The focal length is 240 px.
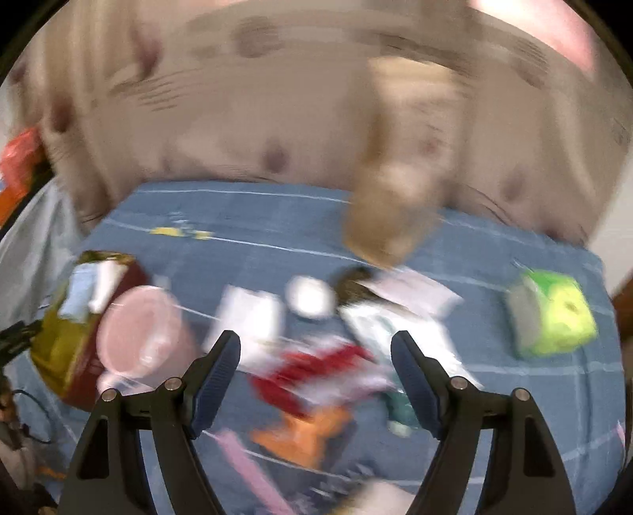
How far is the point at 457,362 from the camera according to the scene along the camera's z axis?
190 millimetres

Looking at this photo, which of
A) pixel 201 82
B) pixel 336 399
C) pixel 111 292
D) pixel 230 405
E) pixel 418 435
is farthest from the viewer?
pixel 201 82

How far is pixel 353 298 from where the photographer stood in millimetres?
262

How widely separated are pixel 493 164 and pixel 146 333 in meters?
0.56

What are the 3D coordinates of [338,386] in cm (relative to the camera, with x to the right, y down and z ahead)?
(1.7, 8.4, 16.0)

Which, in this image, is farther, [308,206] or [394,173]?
[308,206]

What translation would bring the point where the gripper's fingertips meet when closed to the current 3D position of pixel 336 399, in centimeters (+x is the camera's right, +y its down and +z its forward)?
(1.3, 5.4, 2.3)

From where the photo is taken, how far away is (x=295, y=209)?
0.39 m

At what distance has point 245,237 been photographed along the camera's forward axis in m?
0.36

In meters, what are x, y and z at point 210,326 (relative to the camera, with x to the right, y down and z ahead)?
(-0.124, 0.068, 0.265)

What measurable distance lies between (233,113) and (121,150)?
1.262ft

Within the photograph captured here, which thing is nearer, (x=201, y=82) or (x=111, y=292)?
(x=111, y=292)

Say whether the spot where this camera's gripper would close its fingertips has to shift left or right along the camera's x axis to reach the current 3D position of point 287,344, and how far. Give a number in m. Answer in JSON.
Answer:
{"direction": "left", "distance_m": 0.031}

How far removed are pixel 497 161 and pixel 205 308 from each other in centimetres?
50.2

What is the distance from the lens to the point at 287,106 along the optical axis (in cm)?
33.2

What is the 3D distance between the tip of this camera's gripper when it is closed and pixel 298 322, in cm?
14.2

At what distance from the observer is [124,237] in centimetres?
38.5

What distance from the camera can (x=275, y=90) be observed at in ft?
1.02

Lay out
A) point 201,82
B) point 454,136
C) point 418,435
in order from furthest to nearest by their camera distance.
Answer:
point 201,82
point 454,136
point 418,435

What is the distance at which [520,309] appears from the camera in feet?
0.71

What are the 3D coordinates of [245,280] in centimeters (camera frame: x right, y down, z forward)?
(-9.1, 1.5, 30.8)

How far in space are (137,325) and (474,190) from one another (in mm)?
542

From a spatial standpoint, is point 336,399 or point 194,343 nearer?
point 336,399

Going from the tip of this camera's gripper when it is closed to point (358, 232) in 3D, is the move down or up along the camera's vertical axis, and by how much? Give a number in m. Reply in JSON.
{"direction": "up", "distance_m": 0.083}

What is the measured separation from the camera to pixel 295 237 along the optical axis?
35.4 cm

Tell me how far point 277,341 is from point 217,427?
0.11m

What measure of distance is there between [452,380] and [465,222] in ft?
1.27
